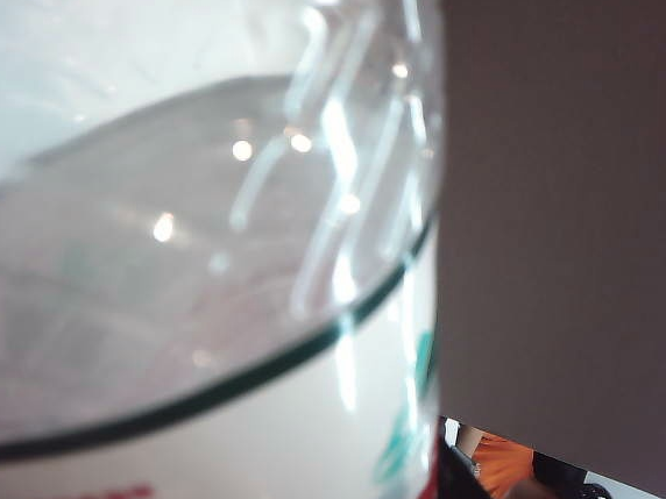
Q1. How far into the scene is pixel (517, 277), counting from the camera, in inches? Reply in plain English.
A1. Somewhere near 17.4 in.

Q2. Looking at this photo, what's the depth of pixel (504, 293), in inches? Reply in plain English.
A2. 17.9 in from the camera.

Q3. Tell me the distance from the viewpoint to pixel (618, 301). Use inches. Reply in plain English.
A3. About 15.8 in.

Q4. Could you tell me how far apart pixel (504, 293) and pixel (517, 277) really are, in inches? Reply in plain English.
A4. Best guess: 0.8 in.

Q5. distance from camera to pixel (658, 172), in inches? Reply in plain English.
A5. About 14.0 in.

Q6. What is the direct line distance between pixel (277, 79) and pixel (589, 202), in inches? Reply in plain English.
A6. That's roughly 9.4 in.

